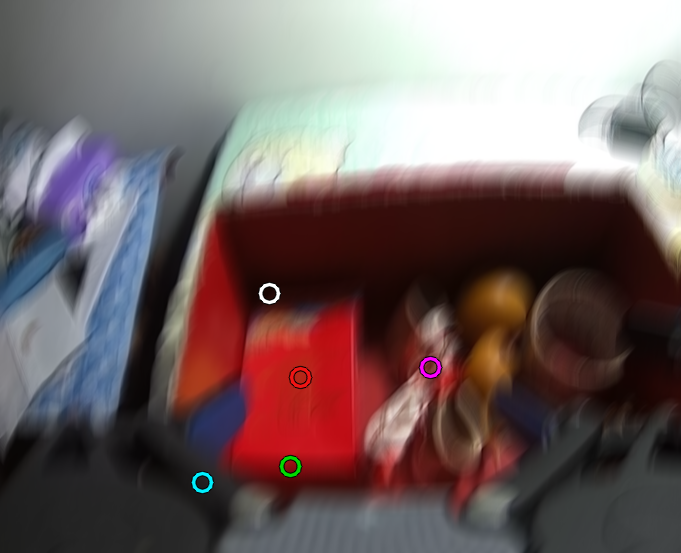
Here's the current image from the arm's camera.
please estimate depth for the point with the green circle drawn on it 22.9cm
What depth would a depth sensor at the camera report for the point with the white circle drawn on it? 31.4cm
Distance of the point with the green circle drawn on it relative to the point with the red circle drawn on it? 6.2cm
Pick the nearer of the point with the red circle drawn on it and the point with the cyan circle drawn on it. The point with the cyan circle drawn on it
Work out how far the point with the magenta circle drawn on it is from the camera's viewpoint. 25.7cm
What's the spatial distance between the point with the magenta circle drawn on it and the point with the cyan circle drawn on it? 21.2cm
